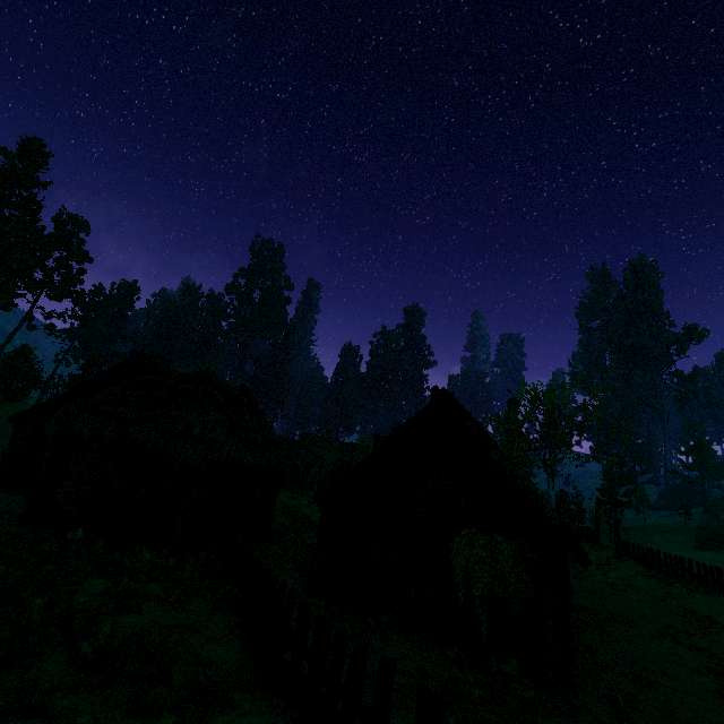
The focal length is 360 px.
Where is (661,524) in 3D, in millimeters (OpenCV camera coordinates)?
(46546, 25253, 56312)

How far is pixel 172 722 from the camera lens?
421 centimetres

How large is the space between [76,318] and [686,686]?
3332 inches

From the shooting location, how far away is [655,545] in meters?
40.4

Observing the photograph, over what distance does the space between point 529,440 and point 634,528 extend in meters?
33.9

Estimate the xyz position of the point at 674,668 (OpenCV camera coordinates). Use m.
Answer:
(10.61, 10.38, 12.28)

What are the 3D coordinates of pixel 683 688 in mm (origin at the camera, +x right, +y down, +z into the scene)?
(9634, 9769, 10836)

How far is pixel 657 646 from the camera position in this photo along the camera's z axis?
14141mm

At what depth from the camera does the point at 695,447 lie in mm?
67125

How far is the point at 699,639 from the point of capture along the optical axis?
595 inches

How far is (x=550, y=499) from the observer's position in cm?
3712

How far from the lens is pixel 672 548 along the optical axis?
3897 centimetres

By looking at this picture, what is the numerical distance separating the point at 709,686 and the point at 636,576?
12292 millimetres

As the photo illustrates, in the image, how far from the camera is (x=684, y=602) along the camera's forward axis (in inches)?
702

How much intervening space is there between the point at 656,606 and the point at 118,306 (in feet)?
295

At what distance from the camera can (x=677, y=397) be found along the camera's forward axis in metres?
79.8
